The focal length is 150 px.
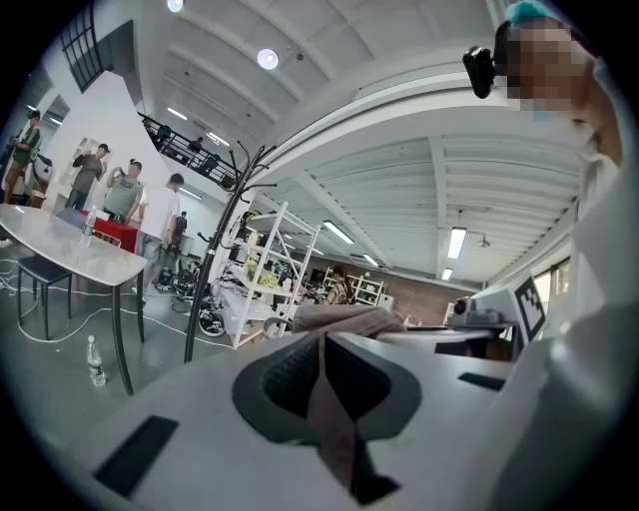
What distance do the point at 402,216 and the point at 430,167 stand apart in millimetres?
1301

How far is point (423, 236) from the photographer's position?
115.94 inches

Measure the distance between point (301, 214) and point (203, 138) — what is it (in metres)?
5.949

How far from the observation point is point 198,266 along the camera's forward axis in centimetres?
264.4

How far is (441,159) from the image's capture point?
1030mm

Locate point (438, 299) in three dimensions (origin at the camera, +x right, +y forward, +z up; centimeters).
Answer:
(418.2, 446.6, -157.7)

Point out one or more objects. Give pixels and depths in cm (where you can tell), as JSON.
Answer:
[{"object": "fabric", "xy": [329, 399]}, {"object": "folded trousers", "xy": [343, 318], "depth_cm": 13.7}]

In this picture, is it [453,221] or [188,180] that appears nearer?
[453,221]

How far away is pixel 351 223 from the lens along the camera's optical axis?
11.617 ft

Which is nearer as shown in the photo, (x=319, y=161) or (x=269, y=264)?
(x=319, y=161)

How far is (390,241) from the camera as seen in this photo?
154.14 inches

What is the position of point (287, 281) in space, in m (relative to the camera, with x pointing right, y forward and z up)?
(-0.448, 1.931, -0.345)

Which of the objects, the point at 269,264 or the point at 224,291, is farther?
the point at 269,264

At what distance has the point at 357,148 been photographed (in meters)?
1.355

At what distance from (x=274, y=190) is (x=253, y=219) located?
158.8cm

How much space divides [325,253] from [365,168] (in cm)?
403.4

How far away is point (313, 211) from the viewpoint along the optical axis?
12.276 ft

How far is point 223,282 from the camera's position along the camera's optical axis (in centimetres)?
220.0
